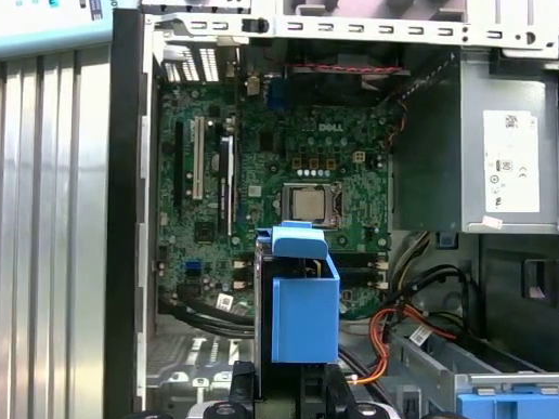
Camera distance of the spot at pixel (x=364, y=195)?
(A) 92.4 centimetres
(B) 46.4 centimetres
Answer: (B)
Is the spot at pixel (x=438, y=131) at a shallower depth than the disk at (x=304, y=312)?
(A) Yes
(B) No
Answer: (B)
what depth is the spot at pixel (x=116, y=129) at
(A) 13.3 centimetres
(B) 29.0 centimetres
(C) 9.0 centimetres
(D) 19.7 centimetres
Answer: (B)
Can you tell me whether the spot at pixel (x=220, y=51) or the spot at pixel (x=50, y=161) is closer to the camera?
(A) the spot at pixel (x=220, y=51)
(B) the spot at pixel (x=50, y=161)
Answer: (A)
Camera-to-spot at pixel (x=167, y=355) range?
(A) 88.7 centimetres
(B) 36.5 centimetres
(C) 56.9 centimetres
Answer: (B)
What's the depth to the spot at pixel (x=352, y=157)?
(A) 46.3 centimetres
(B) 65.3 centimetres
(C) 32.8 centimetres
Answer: (A)
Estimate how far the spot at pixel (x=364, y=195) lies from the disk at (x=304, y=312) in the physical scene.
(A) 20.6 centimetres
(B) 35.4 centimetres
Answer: (B)
